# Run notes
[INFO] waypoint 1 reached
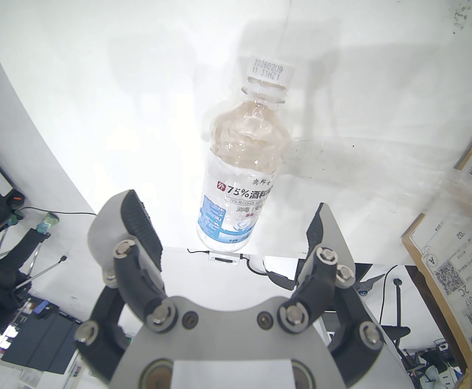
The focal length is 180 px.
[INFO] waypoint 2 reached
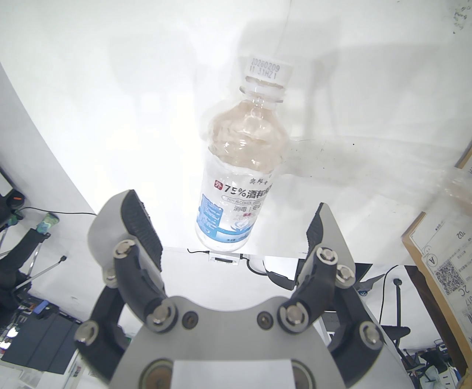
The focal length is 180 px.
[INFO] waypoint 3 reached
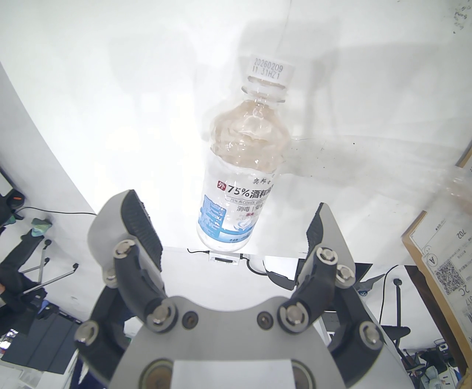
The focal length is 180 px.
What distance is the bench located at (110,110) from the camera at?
172mm
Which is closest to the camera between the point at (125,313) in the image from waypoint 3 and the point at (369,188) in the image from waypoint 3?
The point at (125,313) in the image from waypoint 3
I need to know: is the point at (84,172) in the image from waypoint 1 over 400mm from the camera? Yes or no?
No
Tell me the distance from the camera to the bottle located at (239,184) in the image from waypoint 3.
136mm
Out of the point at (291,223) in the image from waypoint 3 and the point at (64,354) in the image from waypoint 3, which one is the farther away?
The point at (64,354) in the image from waypoint 3
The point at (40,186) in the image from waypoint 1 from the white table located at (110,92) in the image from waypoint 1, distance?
1670mm
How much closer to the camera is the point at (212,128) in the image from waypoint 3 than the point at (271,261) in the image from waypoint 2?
676mm
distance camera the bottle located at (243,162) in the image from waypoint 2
128mm
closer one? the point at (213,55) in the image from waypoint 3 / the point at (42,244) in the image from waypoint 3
The point at (213,55) in the image from waypoint 3
